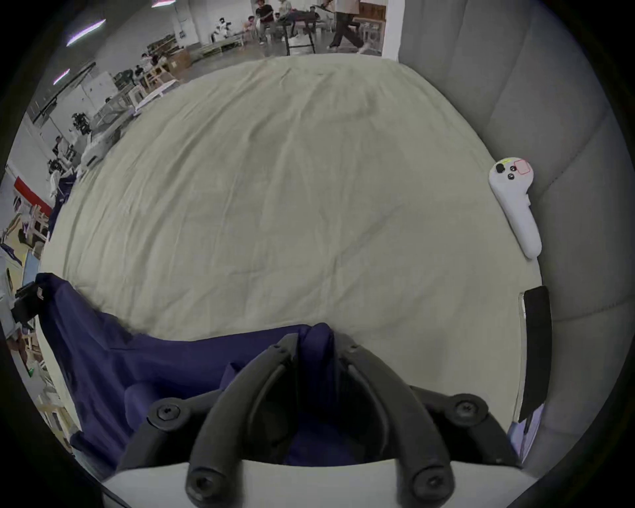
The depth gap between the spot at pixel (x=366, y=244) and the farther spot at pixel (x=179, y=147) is 6 cm.
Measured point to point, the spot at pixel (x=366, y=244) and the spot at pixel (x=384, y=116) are 21 cm apart.
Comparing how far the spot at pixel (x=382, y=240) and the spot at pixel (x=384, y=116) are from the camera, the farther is the spot at pixel (x=384, y=116).
